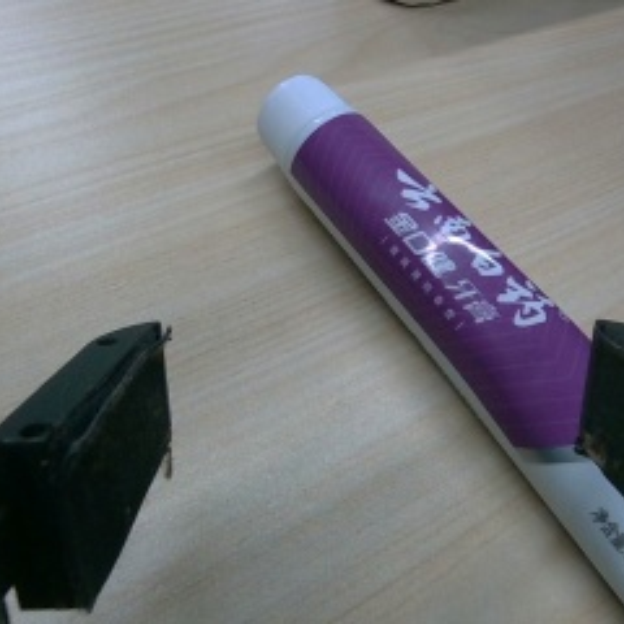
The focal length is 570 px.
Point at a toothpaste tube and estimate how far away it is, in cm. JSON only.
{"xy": [495, 331], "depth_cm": 13.4}
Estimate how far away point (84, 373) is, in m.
0.076
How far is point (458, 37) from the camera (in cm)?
25.4
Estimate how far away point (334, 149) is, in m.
0.160
